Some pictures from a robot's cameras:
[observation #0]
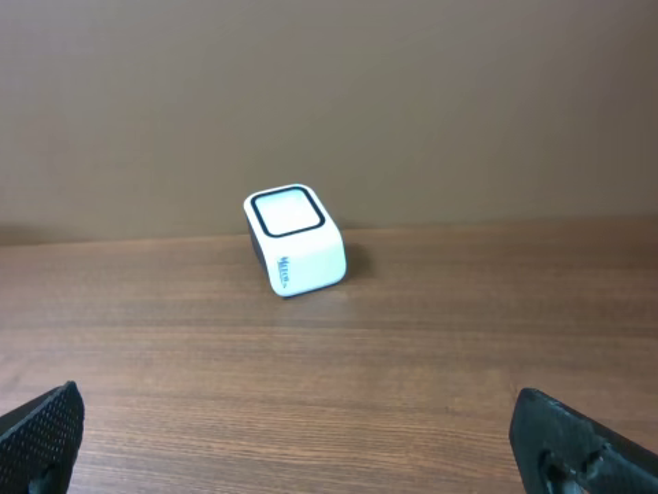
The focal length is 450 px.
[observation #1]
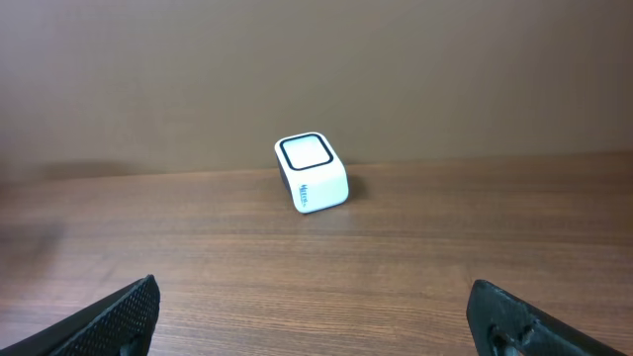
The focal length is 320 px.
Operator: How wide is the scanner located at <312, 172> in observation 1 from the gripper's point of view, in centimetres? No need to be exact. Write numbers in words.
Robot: nine centimetres
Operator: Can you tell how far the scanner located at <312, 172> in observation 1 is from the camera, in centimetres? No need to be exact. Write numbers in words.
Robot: forty-nine centimetres
